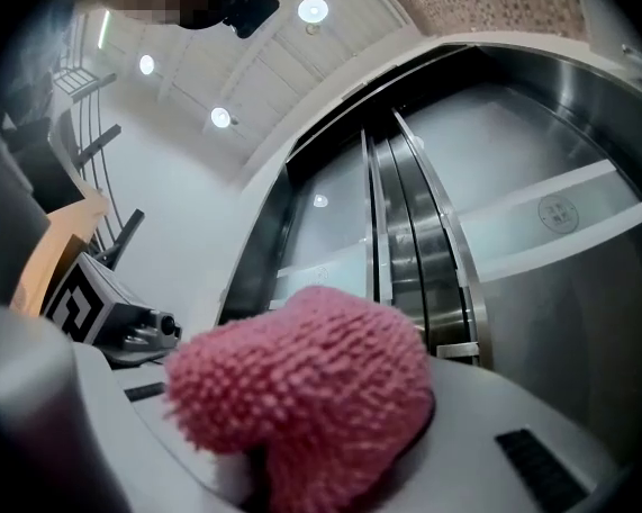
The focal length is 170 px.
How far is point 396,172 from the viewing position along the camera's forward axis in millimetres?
671

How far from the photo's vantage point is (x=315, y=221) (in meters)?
0.997

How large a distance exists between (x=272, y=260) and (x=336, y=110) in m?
1.575

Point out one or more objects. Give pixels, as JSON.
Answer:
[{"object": "cloth", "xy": [309, 397]}]

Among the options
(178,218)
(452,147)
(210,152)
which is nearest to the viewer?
(452,147)

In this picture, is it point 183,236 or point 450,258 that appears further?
point 183,236

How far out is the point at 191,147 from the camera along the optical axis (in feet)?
11.500

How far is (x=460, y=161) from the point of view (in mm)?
476

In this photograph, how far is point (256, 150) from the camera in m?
4.104

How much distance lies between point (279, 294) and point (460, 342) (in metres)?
0.828

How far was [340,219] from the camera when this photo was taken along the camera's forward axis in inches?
32.82

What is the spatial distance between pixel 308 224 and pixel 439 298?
0.828 meters

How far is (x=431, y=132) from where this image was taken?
64.2 cm

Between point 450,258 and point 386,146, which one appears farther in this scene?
point 386,146

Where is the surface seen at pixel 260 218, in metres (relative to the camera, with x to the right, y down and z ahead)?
(-0.427, -0.262, 1.142)

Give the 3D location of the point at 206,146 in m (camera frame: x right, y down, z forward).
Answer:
(-3.311, -3.075, 3.809)

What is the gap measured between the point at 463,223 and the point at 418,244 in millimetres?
155

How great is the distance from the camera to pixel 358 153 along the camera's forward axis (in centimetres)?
103.4
